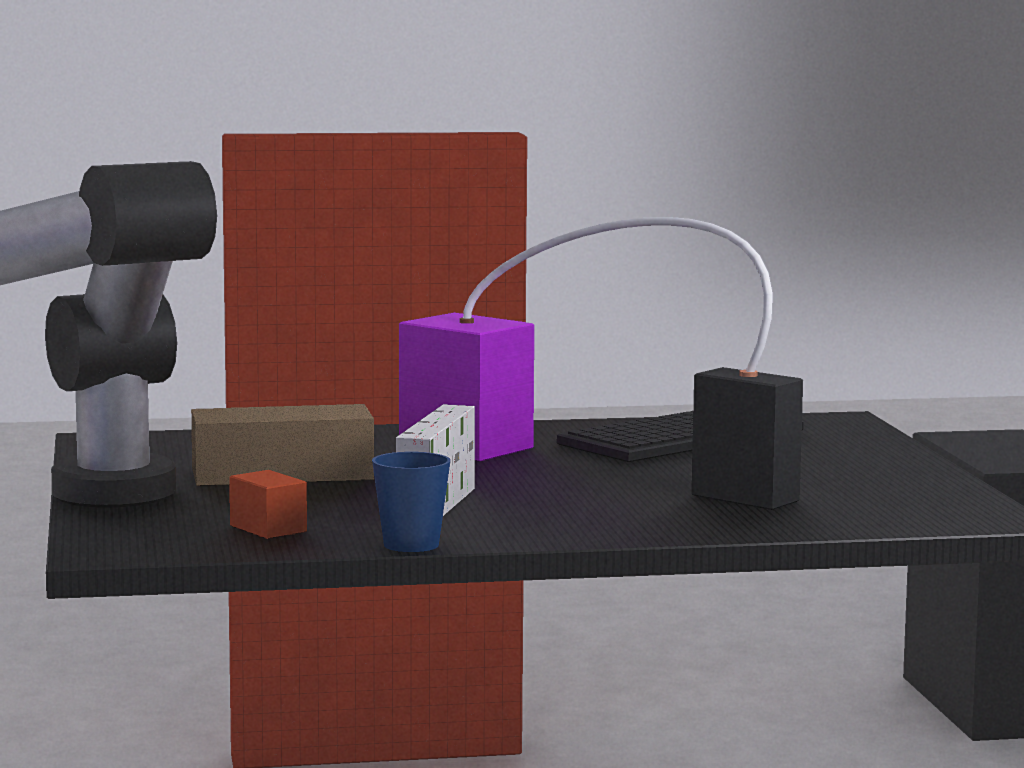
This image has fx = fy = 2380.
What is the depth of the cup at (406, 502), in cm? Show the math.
True size ≈ 6.7 cm
Opposite edges: (378, 502), (444, 502)
Apparent size = 444 - 378 = 66 px
Distance = focal length · true size / apparent size = 2380 · 6.7 / 66 = 241.6 cm
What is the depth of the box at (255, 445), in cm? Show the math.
True size ≈ 20.5 cm
Opposite edges: (192, 447), (373, 442)
Apparent size = √((373 - 192)² + (447 - 442)²) = 181 px
Distance = focal length · true size / apparent size = 2380 · 20.5 / 181 = 269.6 cm
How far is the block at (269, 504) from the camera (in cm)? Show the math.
True size ≈ 8.3 cm
Opposite edges: (230, 504), (306, 504)
Apparent size = 306 - 230 = 76 px
Distance = focal length · true size / apparent size = 2380 · 8.3 / 76 = 259.9 cm
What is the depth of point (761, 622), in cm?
501.1
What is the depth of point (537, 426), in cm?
302.7
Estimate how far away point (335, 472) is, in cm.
271.0
